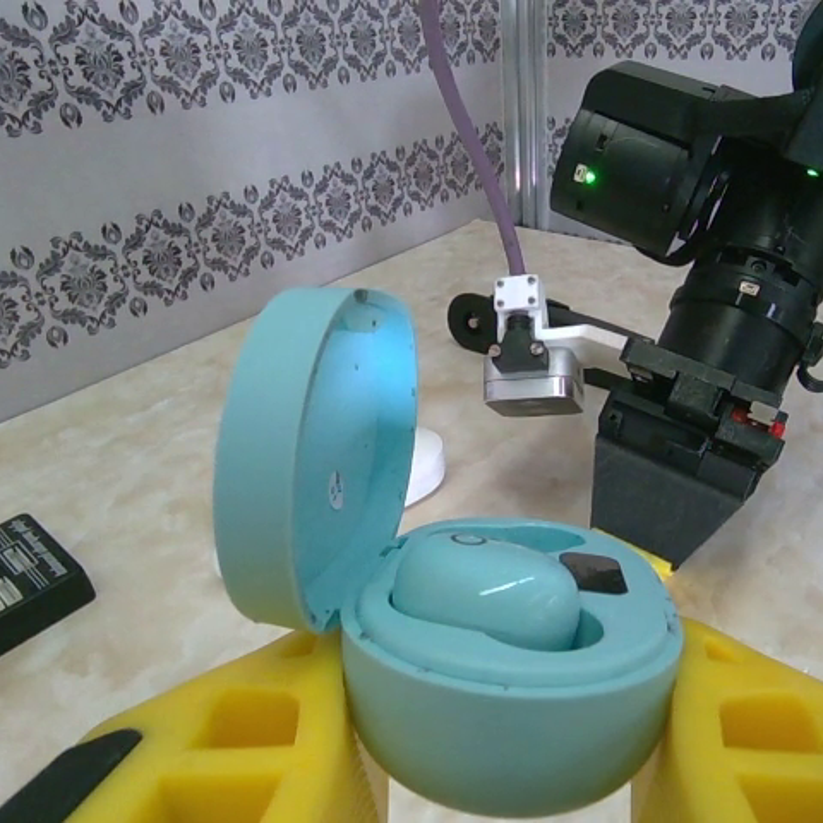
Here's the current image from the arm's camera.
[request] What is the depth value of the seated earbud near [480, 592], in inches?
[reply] 2.8 inches
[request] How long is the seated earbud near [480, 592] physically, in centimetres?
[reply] 2.1 centimetres
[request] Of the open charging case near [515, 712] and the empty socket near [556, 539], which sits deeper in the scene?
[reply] the empty socket
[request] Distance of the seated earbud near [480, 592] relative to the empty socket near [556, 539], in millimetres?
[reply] 37 millimetres
